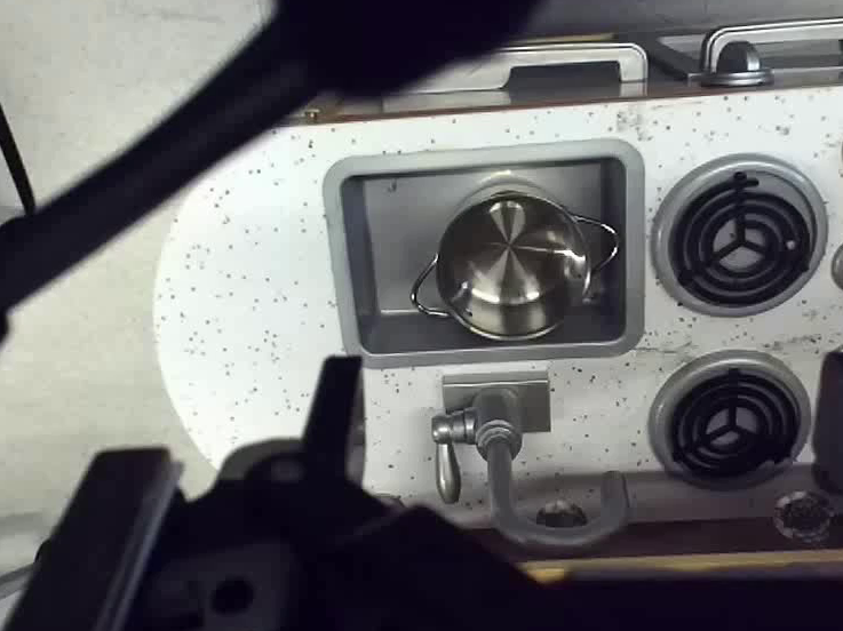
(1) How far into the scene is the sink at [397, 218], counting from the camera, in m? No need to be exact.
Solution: 0.73
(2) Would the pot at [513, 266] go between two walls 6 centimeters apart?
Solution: no
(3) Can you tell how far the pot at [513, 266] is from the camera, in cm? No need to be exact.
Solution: 71
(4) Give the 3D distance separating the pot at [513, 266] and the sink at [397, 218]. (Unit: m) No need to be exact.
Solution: 0.11
